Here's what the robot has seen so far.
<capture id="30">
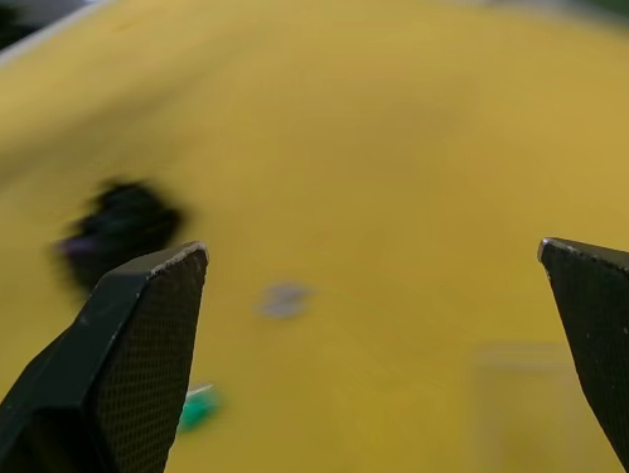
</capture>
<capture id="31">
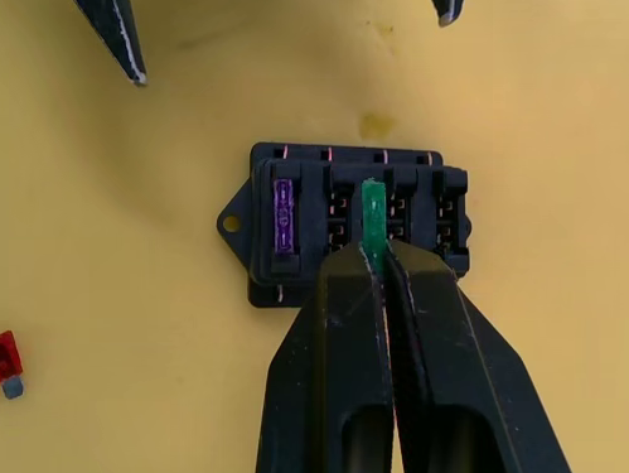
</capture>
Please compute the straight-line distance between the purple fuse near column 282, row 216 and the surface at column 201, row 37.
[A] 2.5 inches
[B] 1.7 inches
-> A
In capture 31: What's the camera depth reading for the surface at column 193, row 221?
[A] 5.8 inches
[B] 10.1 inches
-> A
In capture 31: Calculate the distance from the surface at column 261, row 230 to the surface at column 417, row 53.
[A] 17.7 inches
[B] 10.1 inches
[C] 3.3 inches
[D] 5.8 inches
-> C
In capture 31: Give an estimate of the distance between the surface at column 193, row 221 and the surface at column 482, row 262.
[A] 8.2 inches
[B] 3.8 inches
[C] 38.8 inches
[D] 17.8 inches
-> B
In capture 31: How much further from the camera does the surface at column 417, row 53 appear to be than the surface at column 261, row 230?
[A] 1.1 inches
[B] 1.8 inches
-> A
